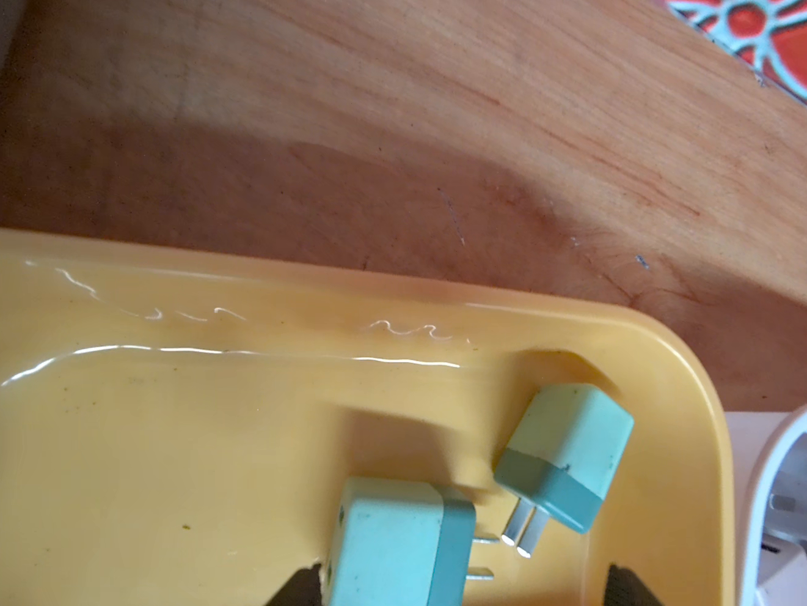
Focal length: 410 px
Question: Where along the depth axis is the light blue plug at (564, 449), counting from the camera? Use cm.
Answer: 14.3 centimeters.

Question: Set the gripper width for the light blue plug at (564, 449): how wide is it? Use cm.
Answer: 4.1 centimeters.

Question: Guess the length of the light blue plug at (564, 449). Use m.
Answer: 0.064 meters.

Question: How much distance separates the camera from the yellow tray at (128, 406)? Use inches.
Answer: 5.3 inches.

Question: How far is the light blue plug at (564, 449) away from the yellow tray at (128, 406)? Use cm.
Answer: 14.7 centimeters.

